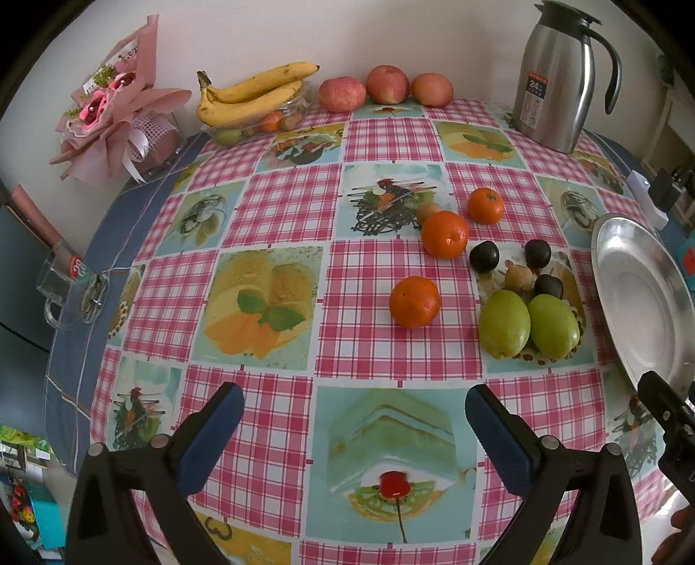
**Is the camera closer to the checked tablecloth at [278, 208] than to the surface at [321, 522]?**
No.

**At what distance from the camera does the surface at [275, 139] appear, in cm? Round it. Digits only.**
35

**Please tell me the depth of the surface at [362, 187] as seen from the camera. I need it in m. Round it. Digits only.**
0.27

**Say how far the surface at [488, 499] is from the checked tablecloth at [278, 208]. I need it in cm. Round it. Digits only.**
33

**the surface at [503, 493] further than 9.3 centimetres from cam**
Yes.

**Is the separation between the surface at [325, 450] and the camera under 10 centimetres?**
No.

